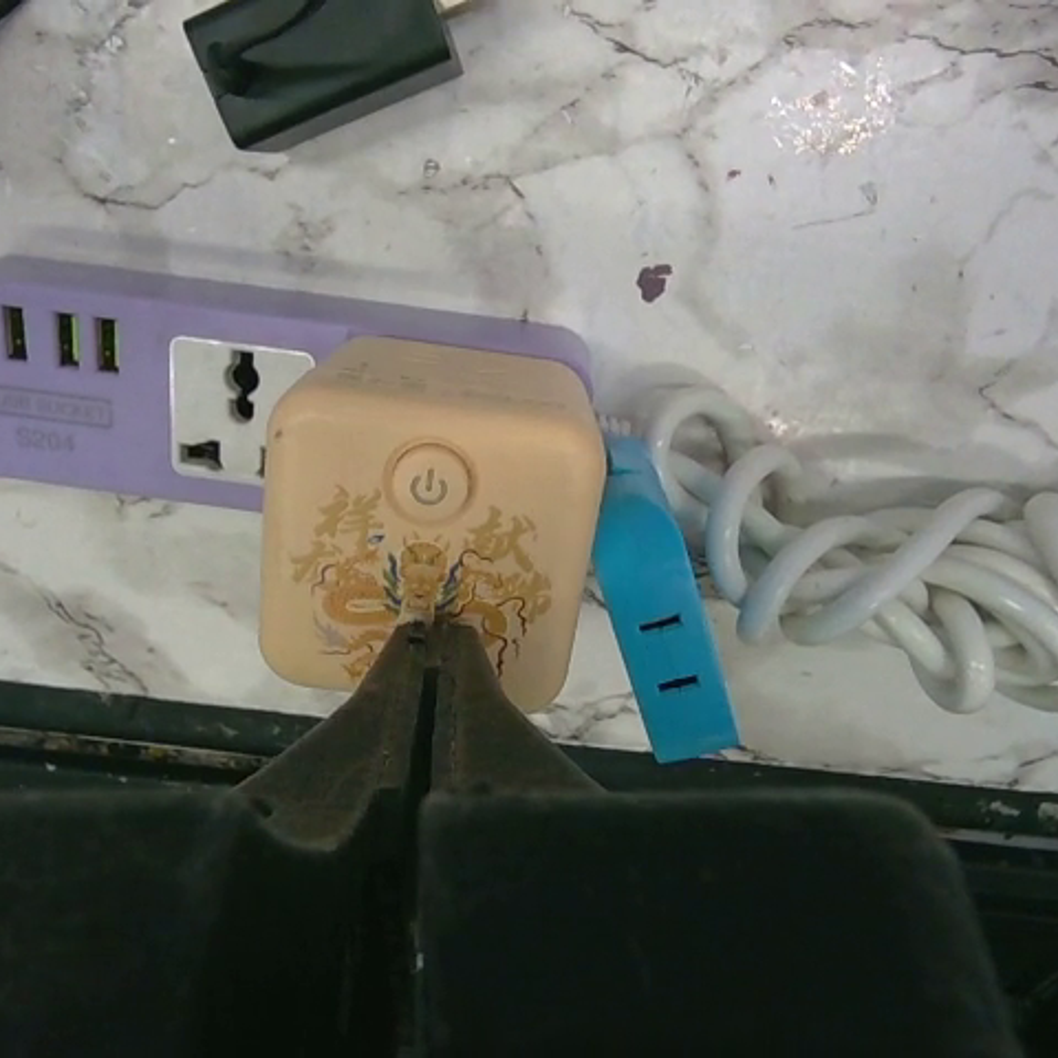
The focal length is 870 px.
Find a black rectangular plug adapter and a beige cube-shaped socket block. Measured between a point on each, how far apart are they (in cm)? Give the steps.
Black rectangular plug adapter: at (292, 67), depth: about 16.9 cm
Beige cube-shaped socket block: at (435, 472), depth: about 14.1 cm
Gap across the image: about 8.8 cm
Depth gap = 16.9 - 14.1 = 2.8 cm
Distance = sqrt(gap across the image^2 + depth gap^2) = sqrt(8.8^2 + 2.8^2) = 9.2 cm
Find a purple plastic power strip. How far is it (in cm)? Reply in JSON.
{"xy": [78, 417], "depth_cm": 20.5}
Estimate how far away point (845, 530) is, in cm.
21.0
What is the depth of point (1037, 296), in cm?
21.0
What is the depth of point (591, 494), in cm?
14.3
